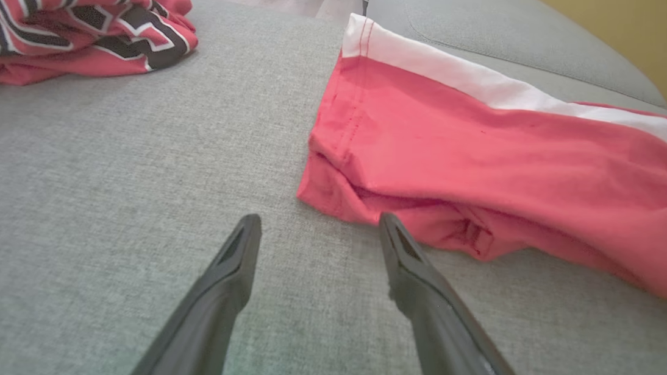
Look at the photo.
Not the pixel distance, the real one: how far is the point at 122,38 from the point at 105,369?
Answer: 19.3 cm
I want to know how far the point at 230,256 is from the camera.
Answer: 8.4 cm
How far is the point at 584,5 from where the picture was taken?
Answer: 92.8 cm
